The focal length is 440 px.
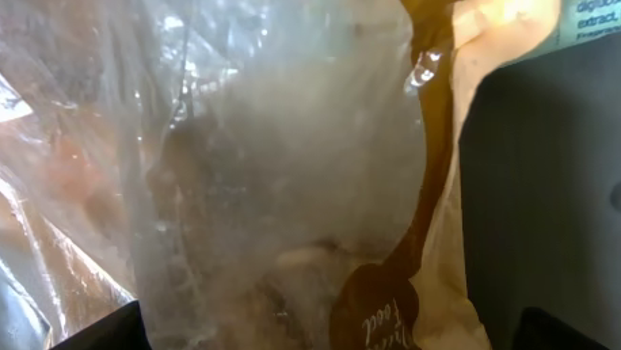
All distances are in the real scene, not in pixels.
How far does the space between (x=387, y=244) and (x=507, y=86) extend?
4.4 cm

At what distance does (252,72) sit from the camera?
0.094 m

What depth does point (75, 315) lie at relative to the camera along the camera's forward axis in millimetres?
119

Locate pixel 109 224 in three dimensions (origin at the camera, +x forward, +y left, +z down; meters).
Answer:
(0.109, 0.048, 0.012)

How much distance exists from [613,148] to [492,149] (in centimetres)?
2.4

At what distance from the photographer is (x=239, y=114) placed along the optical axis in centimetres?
9.5

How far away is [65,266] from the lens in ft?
0.382

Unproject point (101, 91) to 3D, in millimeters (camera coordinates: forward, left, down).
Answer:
(107, 50, -20)

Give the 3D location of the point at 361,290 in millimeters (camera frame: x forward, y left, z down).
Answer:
(94, -11, 25)

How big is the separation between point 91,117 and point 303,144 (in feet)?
0.176

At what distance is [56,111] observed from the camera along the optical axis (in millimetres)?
111

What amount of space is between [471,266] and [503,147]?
2.9 centimetres

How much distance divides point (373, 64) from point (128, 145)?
0.194 feet

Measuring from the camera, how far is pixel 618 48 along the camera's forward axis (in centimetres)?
8.4

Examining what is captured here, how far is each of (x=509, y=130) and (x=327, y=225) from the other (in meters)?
0.045

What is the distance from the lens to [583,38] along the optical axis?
3.37 inches

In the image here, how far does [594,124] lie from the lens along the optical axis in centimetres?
8.8

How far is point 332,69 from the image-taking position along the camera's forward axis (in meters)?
0.090
